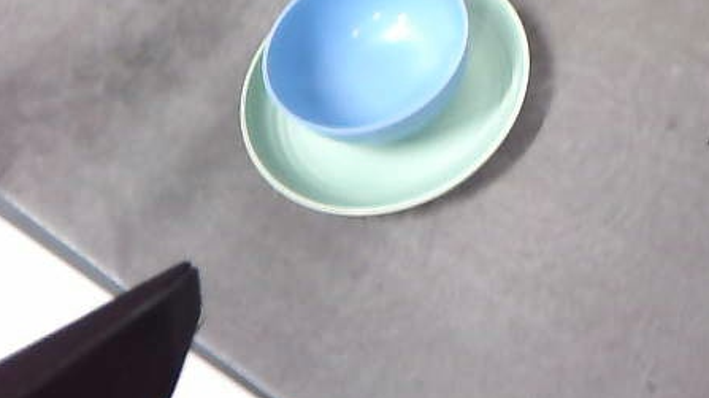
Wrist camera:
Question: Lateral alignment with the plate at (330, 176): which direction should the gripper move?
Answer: left

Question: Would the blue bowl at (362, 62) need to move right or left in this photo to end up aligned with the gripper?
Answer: right

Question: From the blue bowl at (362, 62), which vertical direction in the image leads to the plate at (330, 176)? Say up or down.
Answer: down

